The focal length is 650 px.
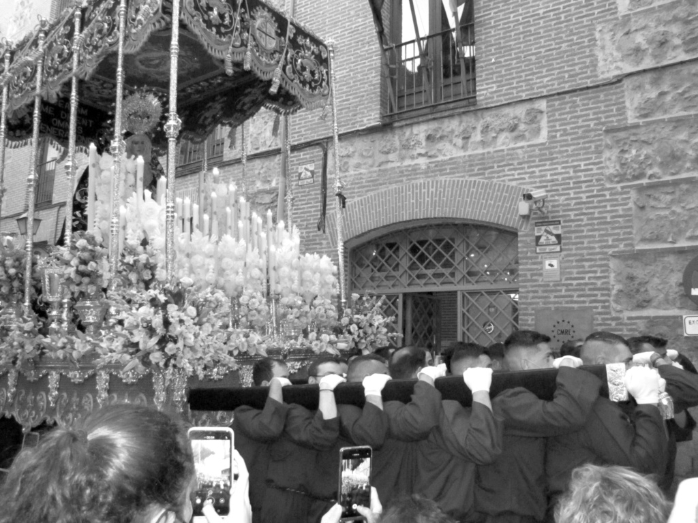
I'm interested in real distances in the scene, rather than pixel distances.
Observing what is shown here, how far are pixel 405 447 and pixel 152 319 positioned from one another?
5.39ft

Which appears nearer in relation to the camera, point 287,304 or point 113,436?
point 113,436

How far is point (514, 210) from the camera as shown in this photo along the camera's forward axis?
7.91m

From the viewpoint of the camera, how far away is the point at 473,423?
310 centimetres

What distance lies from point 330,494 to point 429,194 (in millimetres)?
5482

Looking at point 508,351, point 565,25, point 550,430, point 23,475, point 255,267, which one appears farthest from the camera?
point 565,25

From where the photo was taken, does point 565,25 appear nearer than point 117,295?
No

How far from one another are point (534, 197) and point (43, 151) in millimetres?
12076

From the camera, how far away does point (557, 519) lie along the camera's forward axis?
1.84 metres

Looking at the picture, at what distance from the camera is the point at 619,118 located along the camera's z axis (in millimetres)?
7395

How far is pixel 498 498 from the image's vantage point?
10.8ft

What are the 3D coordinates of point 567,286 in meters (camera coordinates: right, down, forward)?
(2.49, 0.28, 7.45)

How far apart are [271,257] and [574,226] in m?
3.81

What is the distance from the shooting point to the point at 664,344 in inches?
227

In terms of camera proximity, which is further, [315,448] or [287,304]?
[287,304]

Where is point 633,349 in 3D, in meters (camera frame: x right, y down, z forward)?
(2.33, 0.72, 5.34)

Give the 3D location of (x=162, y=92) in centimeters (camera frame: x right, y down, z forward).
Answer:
(-215, -195, 753)

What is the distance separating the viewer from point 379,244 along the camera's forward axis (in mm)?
9406

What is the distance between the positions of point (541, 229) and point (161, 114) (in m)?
4.65

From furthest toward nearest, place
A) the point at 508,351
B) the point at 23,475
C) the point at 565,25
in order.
the point at 565,25, the point at 508,351, the point at 23,475

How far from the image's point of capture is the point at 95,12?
227 inches

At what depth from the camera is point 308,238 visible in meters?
9.73

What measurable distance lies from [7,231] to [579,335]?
13574 mm
